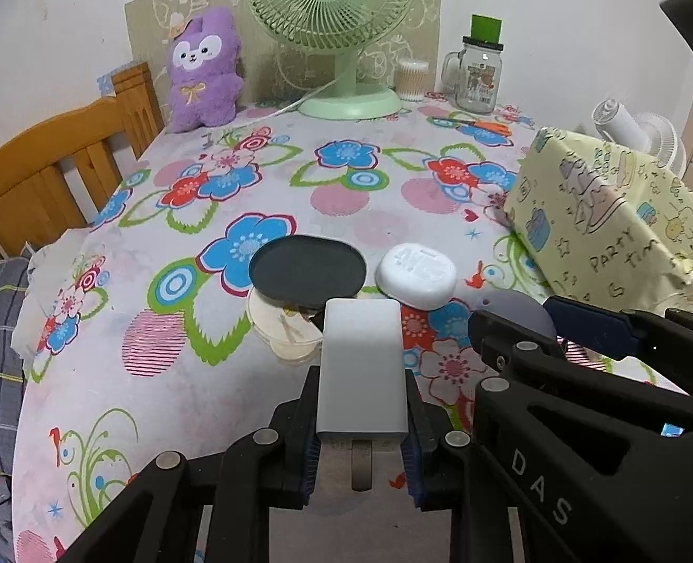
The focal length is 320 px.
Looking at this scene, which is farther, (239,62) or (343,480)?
(239,62)

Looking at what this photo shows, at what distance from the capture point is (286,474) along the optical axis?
6.7 cm

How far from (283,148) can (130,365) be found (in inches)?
11.87

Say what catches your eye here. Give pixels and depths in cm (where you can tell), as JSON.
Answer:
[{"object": "white rectangular charger block", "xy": [360, 362], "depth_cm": 9.3}, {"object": "green fan", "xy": [333, 4]}, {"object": "grey case", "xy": [517, 306], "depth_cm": 13.6}, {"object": "flowered table", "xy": [370, 220], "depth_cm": 26.9}]

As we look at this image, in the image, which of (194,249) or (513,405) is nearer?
(513,405)

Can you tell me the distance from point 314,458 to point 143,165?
0.477m

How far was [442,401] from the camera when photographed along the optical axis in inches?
6.43

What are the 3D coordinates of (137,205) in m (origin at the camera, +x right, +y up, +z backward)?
(-0.243, 0.090, -0.312)

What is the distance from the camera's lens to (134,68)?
0.389 m

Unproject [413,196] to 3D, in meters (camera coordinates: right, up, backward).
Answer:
(0.062, 0.080, -0.292)

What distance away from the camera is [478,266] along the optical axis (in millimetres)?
230

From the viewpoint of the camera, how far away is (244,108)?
51.1 cm

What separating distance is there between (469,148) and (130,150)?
2.105ft

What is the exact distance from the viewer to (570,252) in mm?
181

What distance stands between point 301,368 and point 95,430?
0.489ft

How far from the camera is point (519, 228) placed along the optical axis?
0.801ft

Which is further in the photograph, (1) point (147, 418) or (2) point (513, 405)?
(1) point (147, 418)

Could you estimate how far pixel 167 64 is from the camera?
1.331 ft
